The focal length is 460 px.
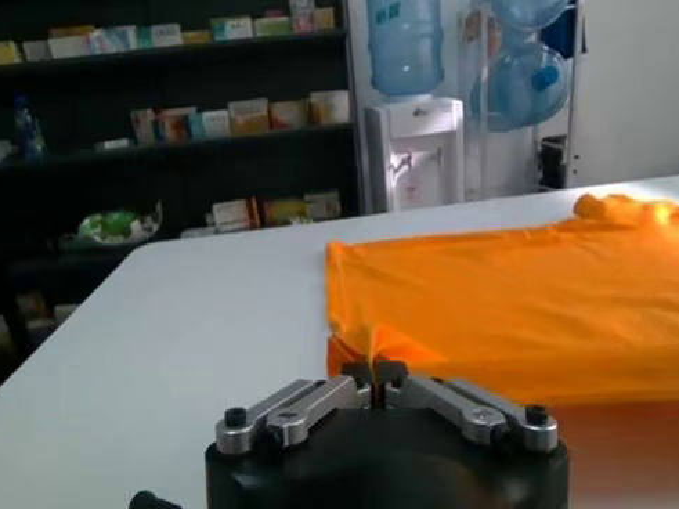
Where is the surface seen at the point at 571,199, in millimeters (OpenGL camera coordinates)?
(345, 81, -665)

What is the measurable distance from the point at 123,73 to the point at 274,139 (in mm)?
618

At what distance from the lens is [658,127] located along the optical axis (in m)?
2.056

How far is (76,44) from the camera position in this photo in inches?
60.94

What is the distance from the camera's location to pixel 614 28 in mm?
1884

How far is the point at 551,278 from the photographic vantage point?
1.468 feet

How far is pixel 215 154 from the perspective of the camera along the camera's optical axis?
6.174 feet

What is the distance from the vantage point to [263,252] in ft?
2.009

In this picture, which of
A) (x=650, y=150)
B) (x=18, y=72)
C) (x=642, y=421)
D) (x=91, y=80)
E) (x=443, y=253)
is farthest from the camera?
(x=650, y=150)

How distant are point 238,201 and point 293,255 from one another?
4.424ft

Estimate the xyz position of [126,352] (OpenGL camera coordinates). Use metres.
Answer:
(-0.193, -0.088, -0.414)

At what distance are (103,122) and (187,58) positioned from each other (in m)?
0.428

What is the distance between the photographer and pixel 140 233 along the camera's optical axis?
1.737 meters

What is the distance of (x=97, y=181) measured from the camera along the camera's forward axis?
188.0 cm

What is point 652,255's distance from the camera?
0.469 m

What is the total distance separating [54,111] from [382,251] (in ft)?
5.862

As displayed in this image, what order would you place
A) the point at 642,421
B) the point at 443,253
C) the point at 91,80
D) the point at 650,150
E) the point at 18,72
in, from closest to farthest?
the point at 642,421
the point at 443,253
the point at 18,72
the point at 91,80
the point at 650,150

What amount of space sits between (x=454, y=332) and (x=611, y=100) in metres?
2.104

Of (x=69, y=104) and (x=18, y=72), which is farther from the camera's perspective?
(x=69, y=104)

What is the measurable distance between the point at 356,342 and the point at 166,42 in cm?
159.2

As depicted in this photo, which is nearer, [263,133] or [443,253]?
[443,253]

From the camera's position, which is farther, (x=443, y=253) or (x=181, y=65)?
(x=181, y=65)

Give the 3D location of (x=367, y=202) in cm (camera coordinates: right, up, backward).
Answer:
(11.2, 20.9, -184.5)
